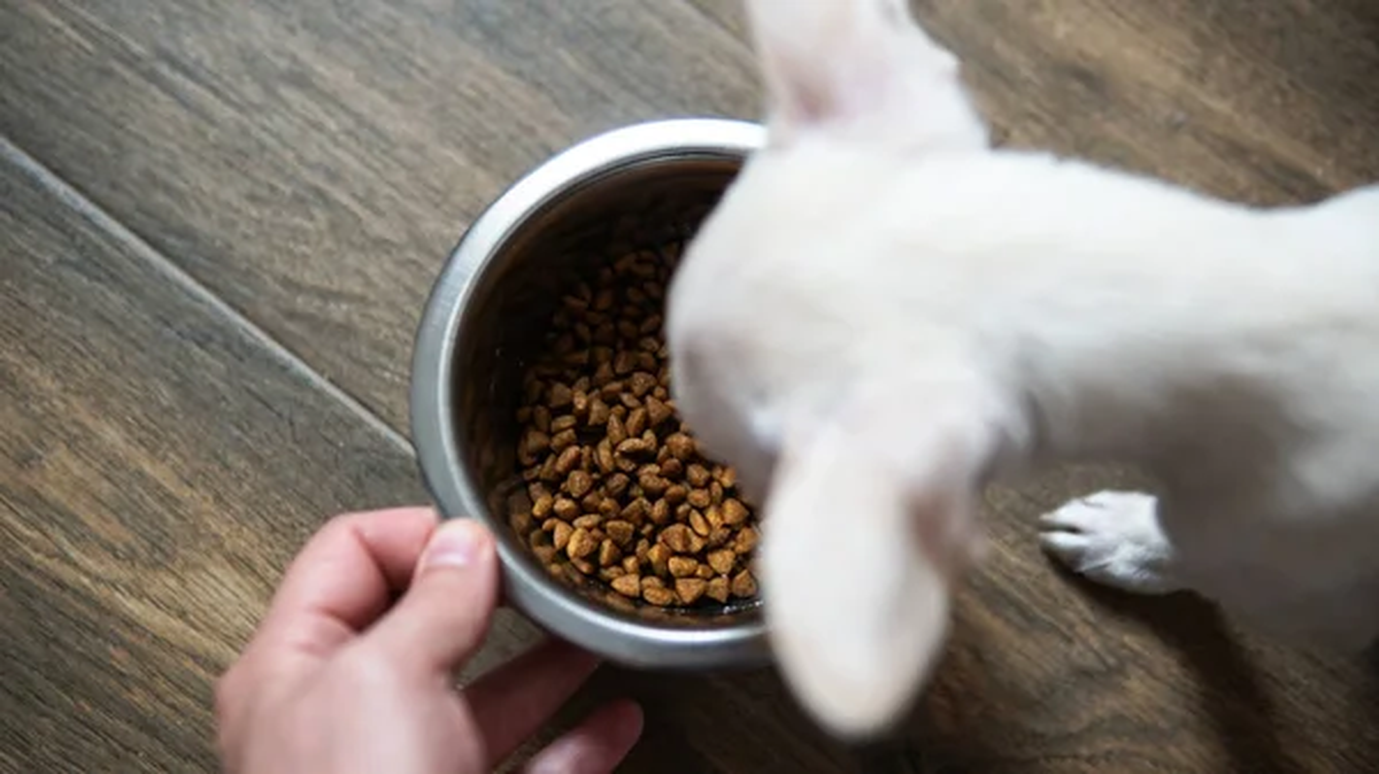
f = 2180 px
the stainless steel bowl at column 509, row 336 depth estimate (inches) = 25.4
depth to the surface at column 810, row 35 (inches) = 19.6
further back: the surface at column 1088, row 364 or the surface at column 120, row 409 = surface at column 120, row 409
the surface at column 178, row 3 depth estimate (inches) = 28.5
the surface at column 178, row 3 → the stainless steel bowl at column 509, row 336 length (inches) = 7.1
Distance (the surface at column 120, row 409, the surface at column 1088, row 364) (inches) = 14.0
